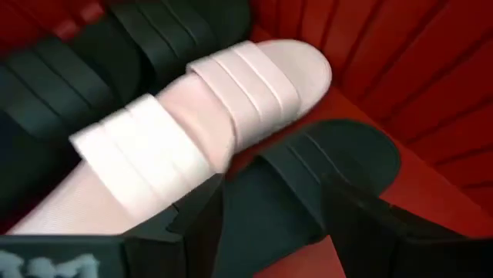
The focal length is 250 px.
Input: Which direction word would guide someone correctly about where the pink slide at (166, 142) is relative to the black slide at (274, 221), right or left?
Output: left
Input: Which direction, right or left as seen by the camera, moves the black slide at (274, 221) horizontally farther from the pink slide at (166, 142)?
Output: right
